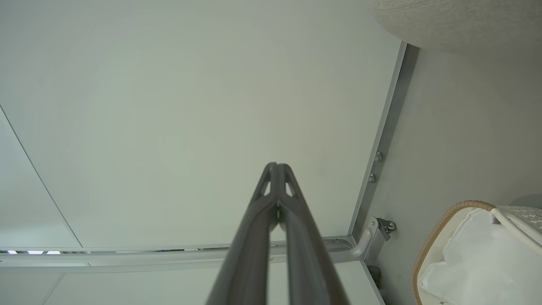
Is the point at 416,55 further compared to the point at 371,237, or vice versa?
the point at 371,237

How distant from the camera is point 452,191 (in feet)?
1.659

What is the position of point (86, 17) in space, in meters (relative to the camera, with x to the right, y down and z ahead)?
(-0.446, -0.328, 0.478)

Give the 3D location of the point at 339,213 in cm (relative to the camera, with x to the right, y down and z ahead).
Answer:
(28.4, 25.3, 86.2)

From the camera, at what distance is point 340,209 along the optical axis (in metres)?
0.855

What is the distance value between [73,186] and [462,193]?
1.142 m

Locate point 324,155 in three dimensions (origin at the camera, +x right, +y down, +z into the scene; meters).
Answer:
(0.186, 0.012, 0.725)

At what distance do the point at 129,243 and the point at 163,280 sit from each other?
23.3 cm

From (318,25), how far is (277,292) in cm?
82.3

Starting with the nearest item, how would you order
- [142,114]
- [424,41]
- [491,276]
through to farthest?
[424,41], [491,276], [142,114]

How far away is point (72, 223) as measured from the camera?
29.99 inches

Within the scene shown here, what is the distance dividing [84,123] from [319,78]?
70.0cm

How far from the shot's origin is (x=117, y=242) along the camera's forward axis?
2.737 ft

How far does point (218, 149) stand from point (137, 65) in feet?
1.047

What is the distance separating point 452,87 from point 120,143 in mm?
931

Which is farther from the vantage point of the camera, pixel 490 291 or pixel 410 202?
pixel 410 202

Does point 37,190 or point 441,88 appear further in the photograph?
point 37,190

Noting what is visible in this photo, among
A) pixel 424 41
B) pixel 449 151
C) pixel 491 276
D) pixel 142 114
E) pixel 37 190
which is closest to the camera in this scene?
pixel 424 41

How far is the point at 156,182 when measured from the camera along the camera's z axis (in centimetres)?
71.2

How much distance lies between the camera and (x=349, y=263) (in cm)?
79.1

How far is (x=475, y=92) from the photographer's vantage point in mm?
443

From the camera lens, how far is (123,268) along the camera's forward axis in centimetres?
77.7

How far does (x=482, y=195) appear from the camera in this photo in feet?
1.424
